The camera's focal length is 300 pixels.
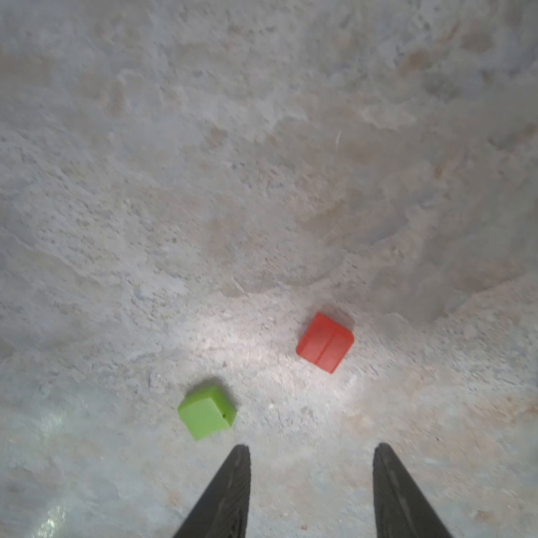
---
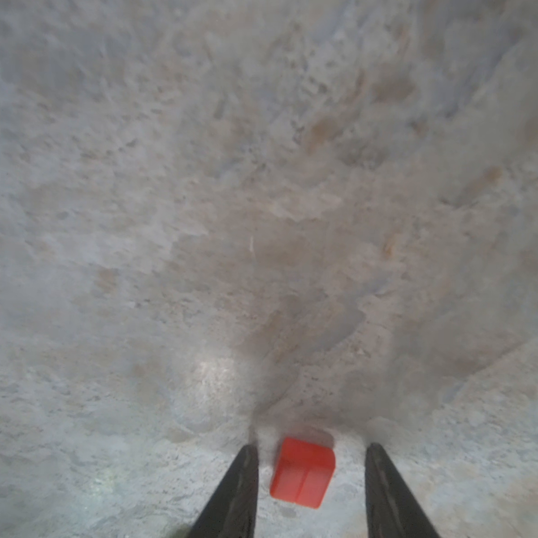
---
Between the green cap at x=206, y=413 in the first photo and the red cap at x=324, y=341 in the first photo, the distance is 5.9 centimeters.
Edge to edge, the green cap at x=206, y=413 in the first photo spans 2.0 centimeters.
